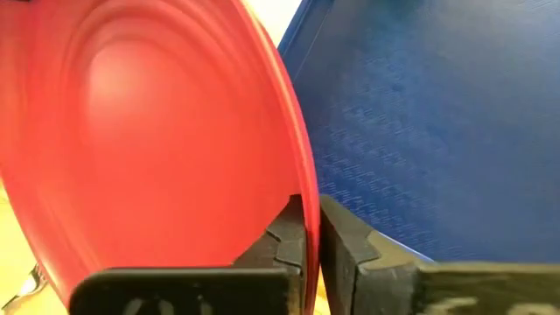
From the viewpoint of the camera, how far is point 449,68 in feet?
0.766

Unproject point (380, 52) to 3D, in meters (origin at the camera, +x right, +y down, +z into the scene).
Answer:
(0.083, -0.092, 0.248)

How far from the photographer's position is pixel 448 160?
0.225 meters

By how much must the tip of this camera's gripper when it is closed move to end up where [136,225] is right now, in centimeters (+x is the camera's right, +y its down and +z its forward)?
(-9.2, 1.8, 4.5)

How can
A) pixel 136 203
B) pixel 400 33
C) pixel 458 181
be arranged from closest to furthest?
pixel 136 203 → pixel 458 181 → pixel 400 33

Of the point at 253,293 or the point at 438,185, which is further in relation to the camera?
the point at 438,185

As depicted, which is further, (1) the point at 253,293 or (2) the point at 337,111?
(2) the point at 337,111

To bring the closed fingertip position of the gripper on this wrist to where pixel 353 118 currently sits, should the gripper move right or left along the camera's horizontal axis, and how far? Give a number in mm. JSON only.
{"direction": "right", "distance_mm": 48}

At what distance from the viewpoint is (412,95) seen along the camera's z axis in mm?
237

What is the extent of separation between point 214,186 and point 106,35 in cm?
9.4

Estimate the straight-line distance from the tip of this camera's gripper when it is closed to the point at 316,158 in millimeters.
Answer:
140

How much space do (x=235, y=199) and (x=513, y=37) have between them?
10.04 inches

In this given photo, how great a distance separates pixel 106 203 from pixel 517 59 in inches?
12.23

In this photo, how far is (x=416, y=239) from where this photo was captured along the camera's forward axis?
0.730 feet

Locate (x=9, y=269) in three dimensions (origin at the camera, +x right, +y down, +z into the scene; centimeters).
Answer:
(-30.1, 12.1, 30.7)

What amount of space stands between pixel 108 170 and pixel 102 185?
10 millimetres

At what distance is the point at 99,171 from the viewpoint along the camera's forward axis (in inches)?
6.28

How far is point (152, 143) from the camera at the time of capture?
14.4 cm

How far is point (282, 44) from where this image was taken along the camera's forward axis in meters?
0.251

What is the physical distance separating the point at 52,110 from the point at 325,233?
0.170 m

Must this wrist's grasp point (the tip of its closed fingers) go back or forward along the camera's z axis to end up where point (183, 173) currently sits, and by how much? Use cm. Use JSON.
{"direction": "forward", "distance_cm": 2.9}

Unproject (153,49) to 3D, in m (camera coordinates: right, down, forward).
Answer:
(-0.061, -0.050, 0.131)

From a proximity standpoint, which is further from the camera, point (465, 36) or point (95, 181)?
point (465, 36)

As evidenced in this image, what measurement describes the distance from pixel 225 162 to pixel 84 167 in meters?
0.097

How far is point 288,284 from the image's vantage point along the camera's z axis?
0.113ft

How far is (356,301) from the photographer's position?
6.2 centimetres

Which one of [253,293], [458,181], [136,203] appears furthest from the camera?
[458,181]
